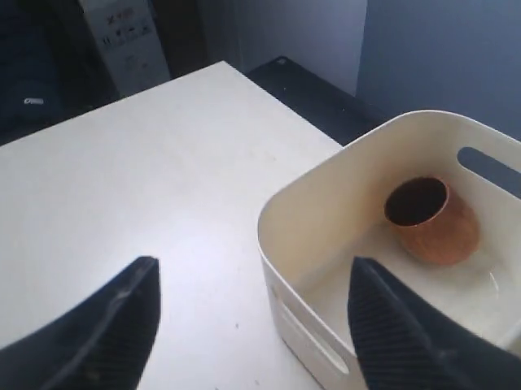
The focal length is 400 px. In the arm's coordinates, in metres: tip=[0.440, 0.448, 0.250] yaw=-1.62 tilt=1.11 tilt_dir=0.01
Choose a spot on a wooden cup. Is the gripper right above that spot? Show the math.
Wooden cup: pixel (435, 225)
Spot straight below the gripper: below the image
Gap right in the image ≈ 0.153 m
Gap up in the image ≈ 0.175 m
Image right, in the arm's axes = (cos(yaw), sin(yaw)) = (cos(-1.62), sin(-1.62)) = (-0.049, -0.999)
Image up, in the arm's axes = (-sin(yaw), cos(yaw)) = (0.999, -0.049)
Move = gap right × image right + gap up × image up = 0.153 × (-0.049, -0.999) + 0.175 × (0.999, -0.049) = (0.167, -0.161) m
Target = tip + move = (0.440, 0.448) + (0.167, -0.161) = (0.607, 0.287) m
Distance to move = √(0.167² + (-0.161)²) = 0.232 m
Lined up (within 0.02 m)? 0.232 ≥ 0.02, so no
